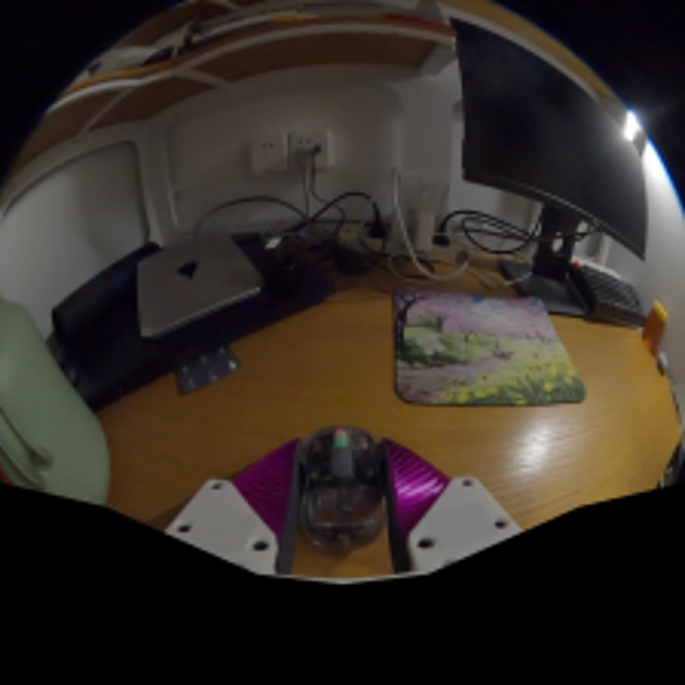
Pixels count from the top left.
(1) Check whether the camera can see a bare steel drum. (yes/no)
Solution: no
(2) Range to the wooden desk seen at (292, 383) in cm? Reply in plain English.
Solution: 27 cm or so.
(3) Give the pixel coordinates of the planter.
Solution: I don't see any planter in this image.
